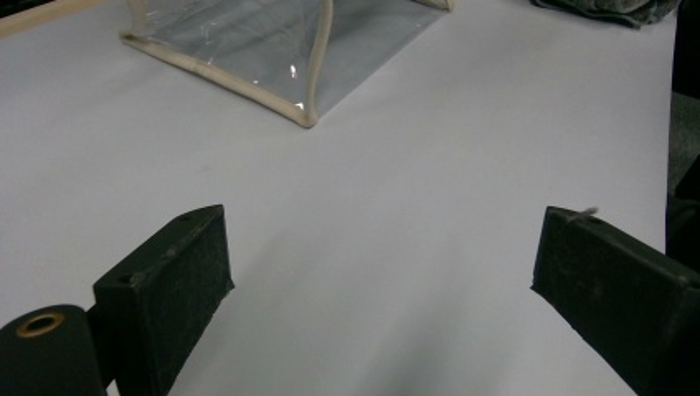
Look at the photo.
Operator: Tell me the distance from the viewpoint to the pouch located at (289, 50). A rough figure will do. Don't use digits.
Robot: Three hundred twelve millimetres.
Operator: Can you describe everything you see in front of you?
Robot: I see a plain white tabletop with a clear plastic item edged in beige trim near the top of the view. A dark grey, fabric-like bundle sits at the far edge on the upper right. My two dark gripper fingers reach in from the lower left and lower right.
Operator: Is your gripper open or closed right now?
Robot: It is open.
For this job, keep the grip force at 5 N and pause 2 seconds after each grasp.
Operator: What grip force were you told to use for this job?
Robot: 5 N.
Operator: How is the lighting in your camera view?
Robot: Somewhat dim, with soft shadows.
